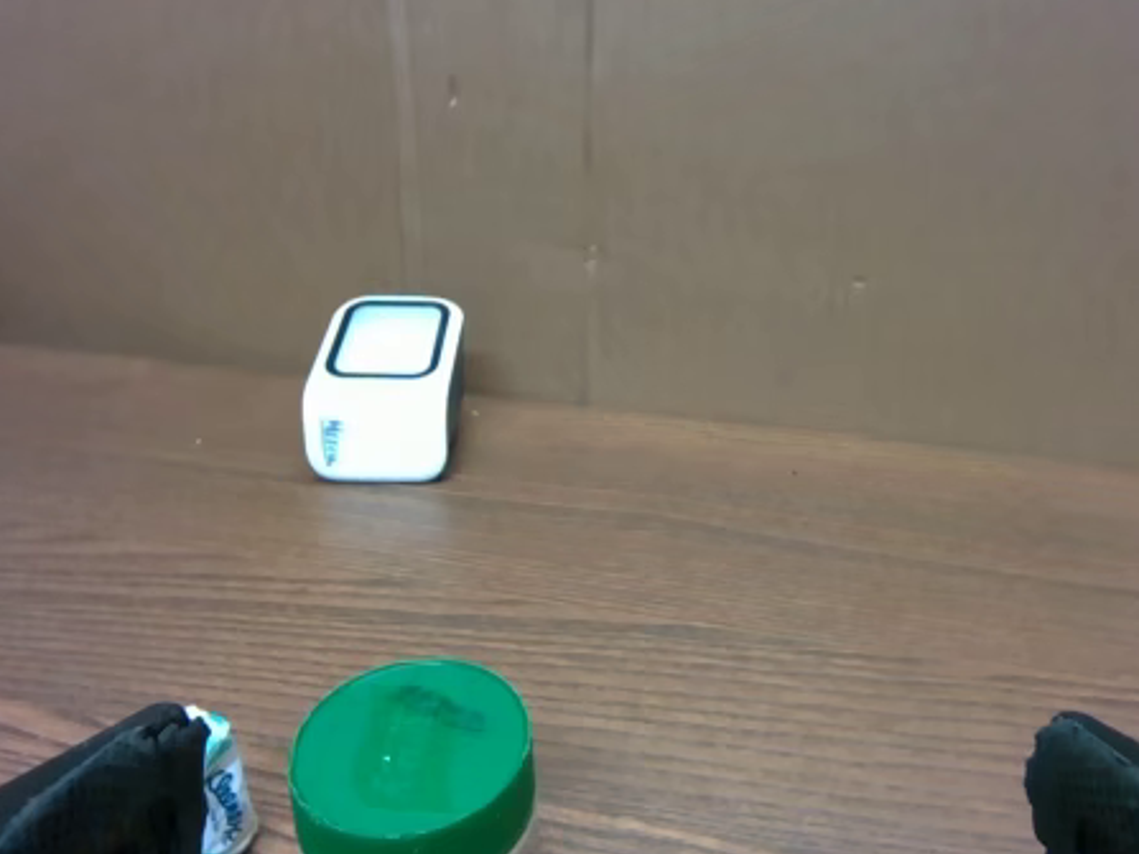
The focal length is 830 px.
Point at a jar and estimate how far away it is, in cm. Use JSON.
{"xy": [408, 768], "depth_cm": 21.4}
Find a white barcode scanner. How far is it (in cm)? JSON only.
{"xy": [386, 373], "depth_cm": 52.6}
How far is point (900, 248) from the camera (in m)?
0.563
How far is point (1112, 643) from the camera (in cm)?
40.9
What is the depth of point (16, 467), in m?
0.534
